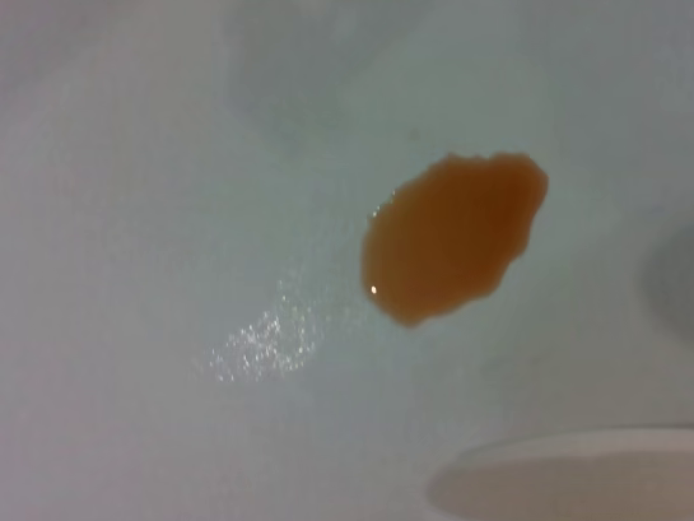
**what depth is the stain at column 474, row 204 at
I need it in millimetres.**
207 millimetres

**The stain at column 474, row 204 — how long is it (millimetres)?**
56 millimetres

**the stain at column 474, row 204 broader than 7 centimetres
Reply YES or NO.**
NO

